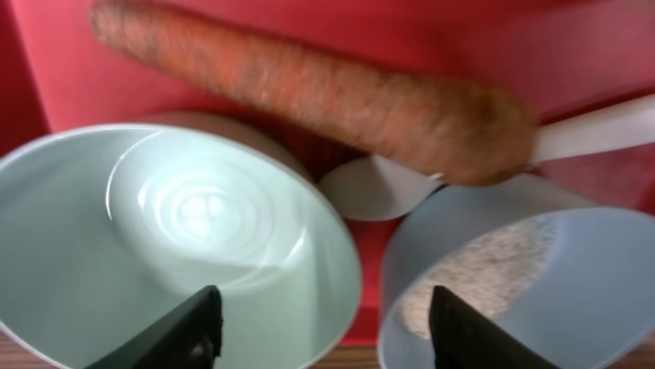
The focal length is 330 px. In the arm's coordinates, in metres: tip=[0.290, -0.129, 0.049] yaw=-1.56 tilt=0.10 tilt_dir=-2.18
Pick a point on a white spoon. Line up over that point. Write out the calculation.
White spoon: at (374, 190)
Going straight down, the gripper lands at: (316, 208)
Offset right in the picture ≈ 0.024 m
Offset up in the picture ≈ 0.007 m
Picture right, in the arm's axes = (cos(yaw), sin(yaw)) = (cos(-1.56), sin(-1.56)) = (0.011, -1.000)
Picture up, in the arm's axes = (-sin(yaw), cos(yaw)) = (1.000, 0.011)
Move = offset right * picture right + offset up * picture up = 0.024 * (0.011, -1.000) + 0.007 * (1.000, 0.011) = (0.007, -0.024) m
Target = tip + move = (0.290, -0.129) + (0.007, -0.024) = (0.297, -0.153) m
Distance to move = sqrt(0.007^2 + (-0.024)^2) = 0.025 m
Already lined up (within 0.02 m)? 0.025 >= 0.02, so no
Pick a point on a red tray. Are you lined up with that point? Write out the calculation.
Red tray: at (565, 50)
Going straight down, the gripper lands at: (316, 208)
Offset right in the picture ≈ 0.094 m
Offset up in the picture ≈ 0.060 m
Picture right, in the arm's axes = (cos(yaw), sin(yaw)) = (cos(-1.56), sin(-1.56)) = (0.011, -1.000)
Picture up, in the arm's axes = (-sin(yaw), cos(yaw)) = (1.000, 0.011)
Move = offset right * picture right + offset up * picture up = 0.094 * (0.011, -1.000) + 0.060 * (1.000, 0.011) = (0.061, -0.093) m
Target = tip + move = (0.290, -0.129) + (0.061, -0.093) = (0.351, -0.222) m
Distance to move = sqrt(0.061^2 + (-0.093)^2) = 0.111 m
Lined up (within 0.02 m)? 0.111 >= 0.02, so no
